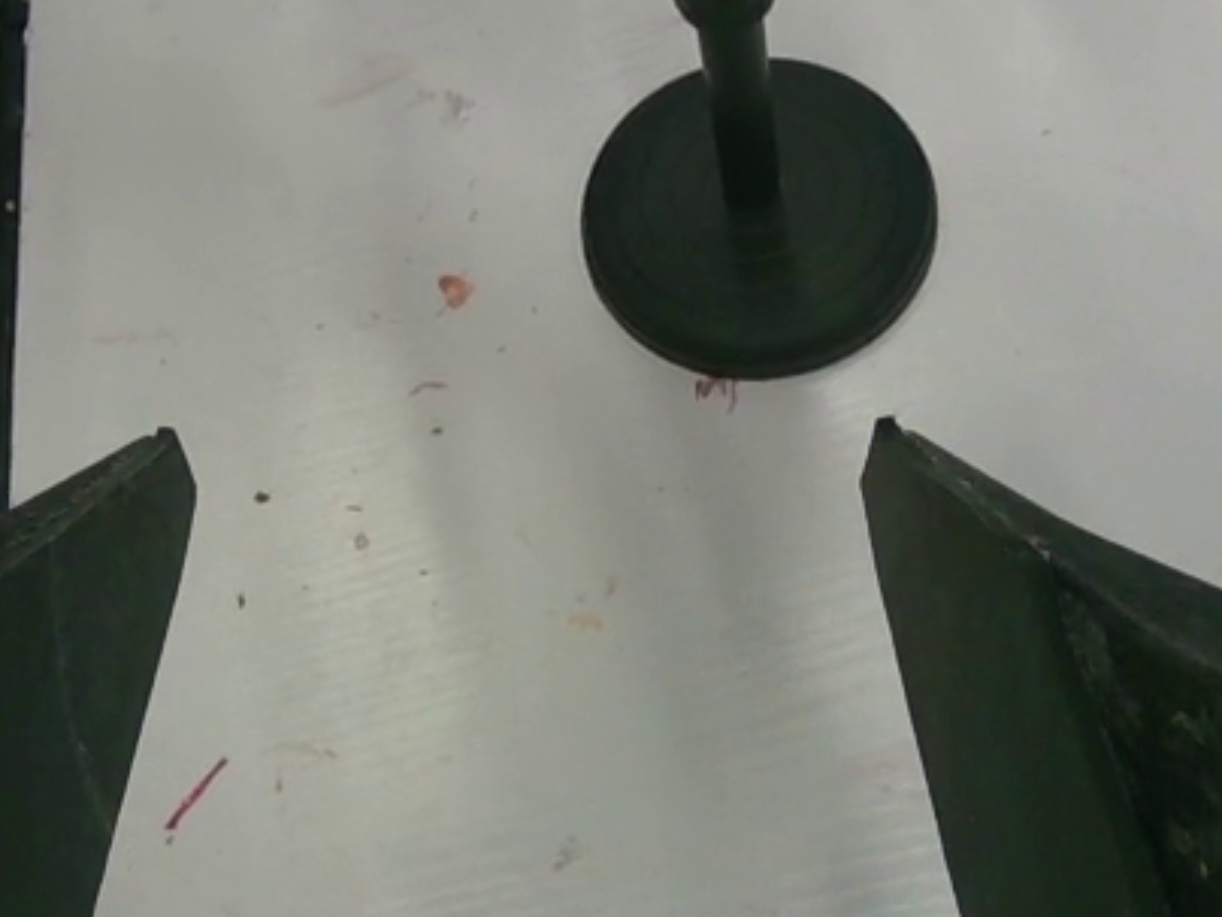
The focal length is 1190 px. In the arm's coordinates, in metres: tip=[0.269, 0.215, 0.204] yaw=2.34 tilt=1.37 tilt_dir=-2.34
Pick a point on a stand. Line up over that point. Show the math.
Stand: pixel (757, 222)
Where the gripper would land: (676, 717)
Gap right in the image ≈ 0.035 m
Gap up in the image ≈ 0.139 m
Image right, in the arm's axes = (cos(yaw), sin(yaw)) = (cos(2.34), sin(2.34)) = (-0.696, 0.718)
Image up, in the arm's axes = (-sin(yaw), cos(yaw)) = (-0.718, -0.696)
Move = gap right · image right + gap up · image up = 0.035 · (-0.696, 0.718) + 0.139 · (-0.718, -0.696) = (-0.124, -0.072) m
Goal = tip + move = (0.269, 0.215) + (-0.124, -0.072) = (0.145, 0.143) m
Length of the move = √((-0.124)² + (-0.072)²) = 0.143 m
Lined up to begin with (within 0.02 m)? 0.143 ≥ 0.02, so no
